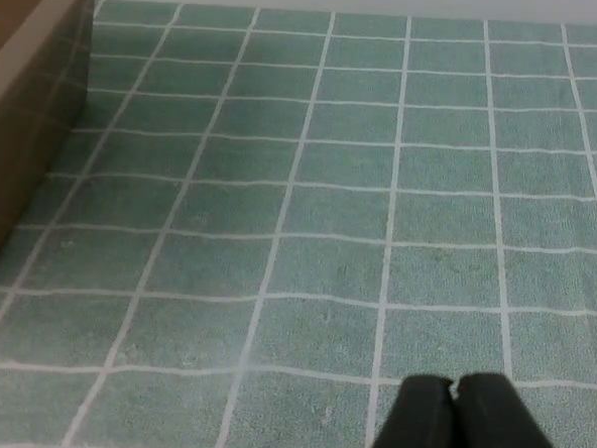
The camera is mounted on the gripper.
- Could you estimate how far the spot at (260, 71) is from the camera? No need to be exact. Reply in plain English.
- The spot at (260, 71) lies at roughly 52 centimeters from the camera.
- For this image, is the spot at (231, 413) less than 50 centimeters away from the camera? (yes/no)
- Yes.
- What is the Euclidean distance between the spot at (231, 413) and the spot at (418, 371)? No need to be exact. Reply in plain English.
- Between the spot at (231, 413) and the spot at (418, 371), the distance is 7 centimeters.
